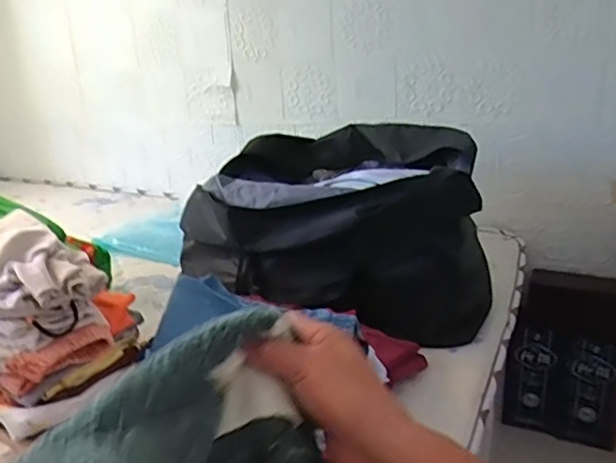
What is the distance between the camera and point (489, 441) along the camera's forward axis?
1.602 metres

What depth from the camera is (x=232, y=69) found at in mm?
1762

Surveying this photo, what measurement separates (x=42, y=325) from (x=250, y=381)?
374mm

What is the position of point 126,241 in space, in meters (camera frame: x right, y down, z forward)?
(-0.459, 0.025, 1.488)

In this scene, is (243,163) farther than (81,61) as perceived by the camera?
No

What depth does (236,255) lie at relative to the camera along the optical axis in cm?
111.6

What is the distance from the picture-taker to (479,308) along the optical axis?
104.4 centimetres

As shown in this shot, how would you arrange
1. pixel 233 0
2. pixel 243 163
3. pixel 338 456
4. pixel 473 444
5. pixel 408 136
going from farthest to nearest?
pixel 233 0 → pixel 243 163 → pixel 408 136 → pixel 473 444 → pixel 338 456

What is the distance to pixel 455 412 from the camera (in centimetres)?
85.6

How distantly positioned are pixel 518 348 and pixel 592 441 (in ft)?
0.975

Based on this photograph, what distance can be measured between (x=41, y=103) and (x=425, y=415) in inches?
72.70

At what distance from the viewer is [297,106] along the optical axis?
1.737 m

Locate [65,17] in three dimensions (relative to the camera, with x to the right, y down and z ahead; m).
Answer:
(-0.805, -0.710, 1.954)

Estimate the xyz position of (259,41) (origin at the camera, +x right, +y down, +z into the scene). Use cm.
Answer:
(-14.2, -55.2, 171.4)

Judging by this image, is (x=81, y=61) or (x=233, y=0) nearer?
(x=233, y=0)

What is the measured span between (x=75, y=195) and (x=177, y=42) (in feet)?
2.079

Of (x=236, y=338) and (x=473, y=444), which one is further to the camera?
(x=473, y=444)

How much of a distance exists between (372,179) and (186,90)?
1.008 metres

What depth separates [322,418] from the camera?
0.357 meters

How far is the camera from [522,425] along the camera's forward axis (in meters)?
1.576

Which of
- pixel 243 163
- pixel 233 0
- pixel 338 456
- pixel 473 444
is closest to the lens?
pixel 338 456

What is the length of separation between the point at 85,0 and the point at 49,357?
1616 millimetres

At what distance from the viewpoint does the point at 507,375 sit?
1.570 meters
